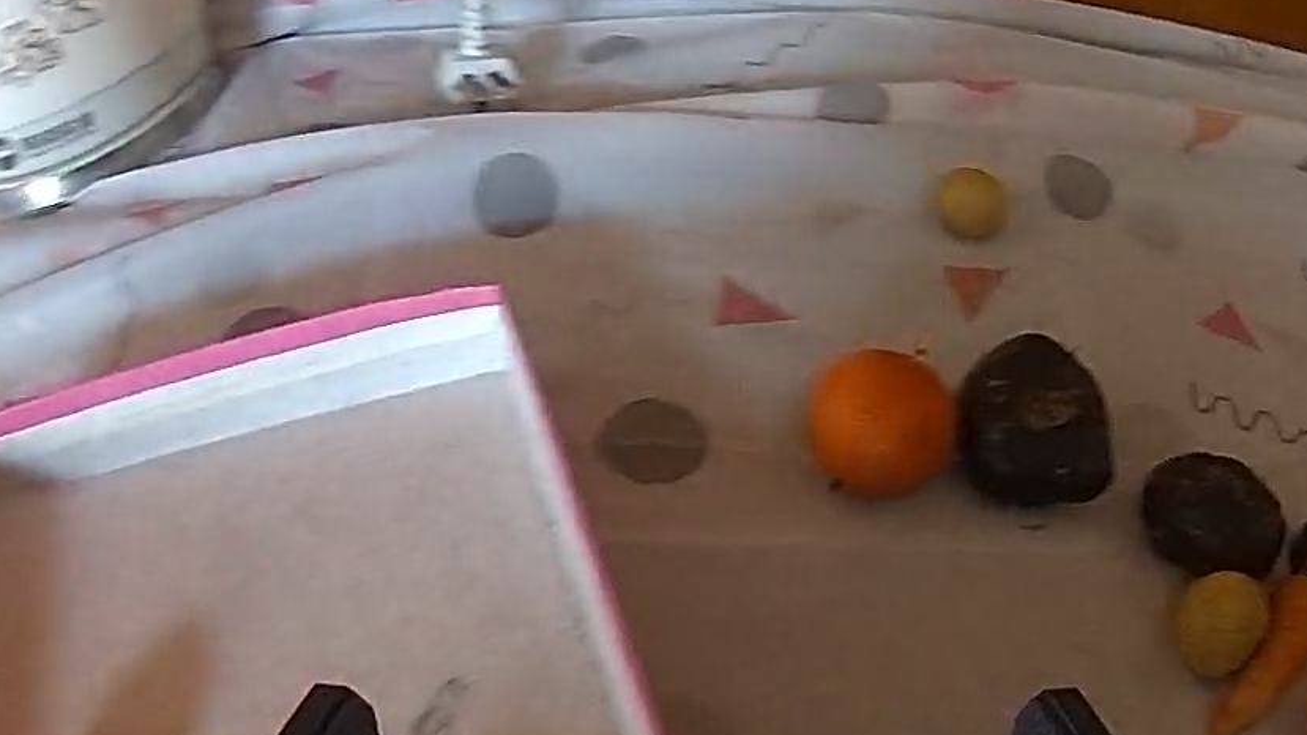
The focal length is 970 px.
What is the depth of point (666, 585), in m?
0.237
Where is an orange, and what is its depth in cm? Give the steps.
Location: (878, 418)
Edge pixels: (882, 349), (882, 497)
Size in the image = 497 − 349 = 148 px
Physical size ≈ 3.9 cm
Distance from the camera = focal length × physical size ÷ size in the image = 970 × 3.9 ÷ 148 = 25.6 cm
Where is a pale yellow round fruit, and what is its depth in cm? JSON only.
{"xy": [1221, 617], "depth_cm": 21.6}
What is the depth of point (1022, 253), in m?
0.343
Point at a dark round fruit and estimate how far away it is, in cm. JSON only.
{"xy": [1213, 511], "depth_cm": 23.7}
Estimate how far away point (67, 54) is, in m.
0.322
